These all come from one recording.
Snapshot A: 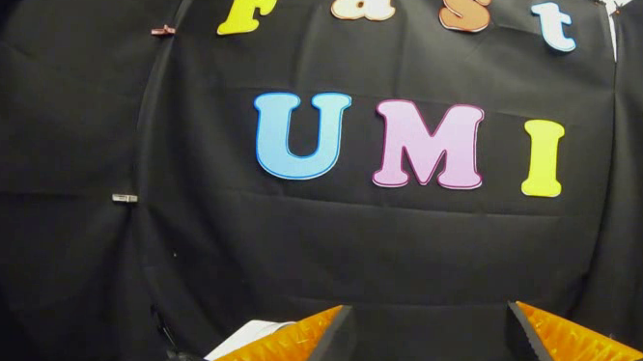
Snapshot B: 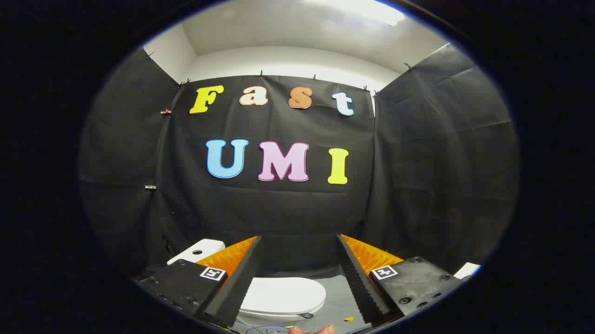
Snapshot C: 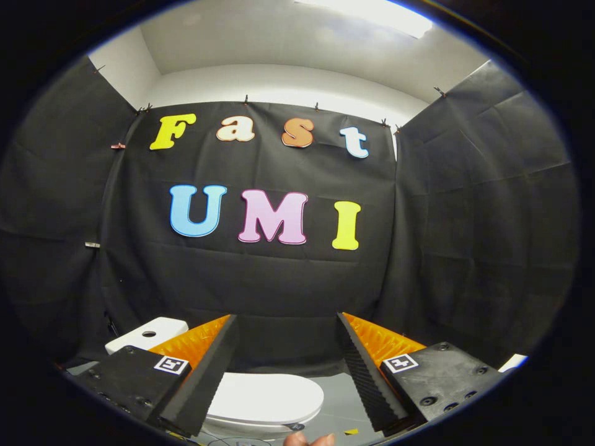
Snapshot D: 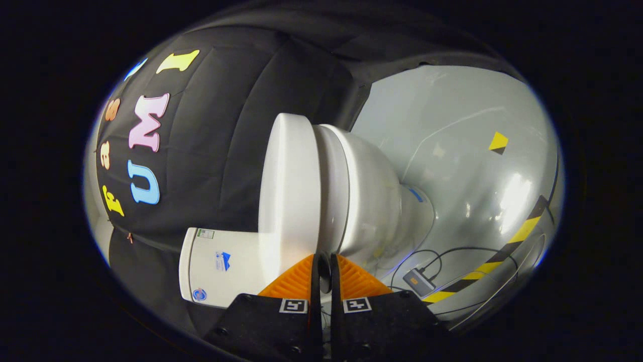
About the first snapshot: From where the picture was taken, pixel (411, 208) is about 931 mm away.
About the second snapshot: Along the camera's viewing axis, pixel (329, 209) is 1078 mm out.
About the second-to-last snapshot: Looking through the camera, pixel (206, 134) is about 1051 mm away.
